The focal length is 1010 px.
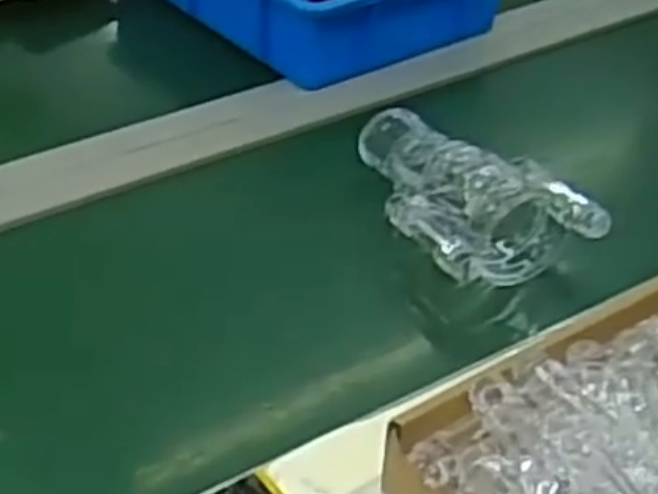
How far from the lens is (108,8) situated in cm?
116.9

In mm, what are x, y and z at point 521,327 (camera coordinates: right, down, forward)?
(131, 55, 724)

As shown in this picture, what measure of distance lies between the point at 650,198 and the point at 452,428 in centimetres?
32.9

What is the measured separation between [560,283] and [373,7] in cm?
34.4

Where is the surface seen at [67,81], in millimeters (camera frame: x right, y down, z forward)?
(-290, -184, 1089)

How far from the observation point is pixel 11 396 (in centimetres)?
92.9

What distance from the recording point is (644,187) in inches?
32.18

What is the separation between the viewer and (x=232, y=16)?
3.200ft

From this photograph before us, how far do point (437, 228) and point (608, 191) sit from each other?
0.502ft

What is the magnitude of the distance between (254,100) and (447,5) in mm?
211

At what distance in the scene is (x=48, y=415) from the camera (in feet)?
3.076

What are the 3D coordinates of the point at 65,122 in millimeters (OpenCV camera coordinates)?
(-294, -139, 1097)

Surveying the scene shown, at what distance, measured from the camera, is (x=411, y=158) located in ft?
2.594

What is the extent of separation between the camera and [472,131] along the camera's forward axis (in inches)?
35.62

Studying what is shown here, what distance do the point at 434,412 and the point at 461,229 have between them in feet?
0.640

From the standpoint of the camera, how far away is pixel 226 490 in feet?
1.866

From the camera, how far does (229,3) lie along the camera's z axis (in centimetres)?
97.4
